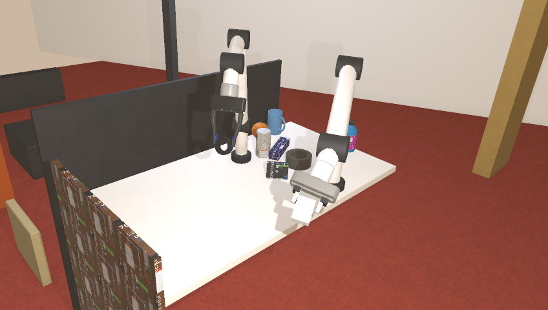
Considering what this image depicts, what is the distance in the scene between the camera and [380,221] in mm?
2720

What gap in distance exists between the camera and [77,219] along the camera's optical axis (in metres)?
1.43

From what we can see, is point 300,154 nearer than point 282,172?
No

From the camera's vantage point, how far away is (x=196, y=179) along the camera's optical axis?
5.602 ft

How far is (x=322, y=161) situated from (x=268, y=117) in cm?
91.8

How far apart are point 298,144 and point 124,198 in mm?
852

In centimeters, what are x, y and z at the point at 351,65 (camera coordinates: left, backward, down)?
(-27.2, -150.3, -31.5)

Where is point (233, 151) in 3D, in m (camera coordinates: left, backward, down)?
(0.177, -1.872, -0.016)

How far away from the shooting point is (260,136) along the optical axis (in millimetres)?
1858

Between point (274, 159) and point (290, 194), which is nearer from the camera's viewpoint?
point (290, 194)

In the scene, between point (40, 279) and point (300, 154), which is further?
point (40, 279)

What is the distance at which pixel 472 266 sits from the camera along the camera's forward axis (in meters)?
2.38

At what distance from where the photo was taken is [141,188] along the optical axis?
64.17 inches

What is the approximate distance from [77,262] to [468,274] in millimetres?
1947

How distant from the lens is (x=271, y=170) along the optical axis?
1.73m

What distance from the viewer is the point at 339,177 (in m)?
1.67

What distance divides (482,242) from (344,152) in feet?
5.85

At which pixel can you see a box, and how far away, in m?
[279,148], 1.914 m
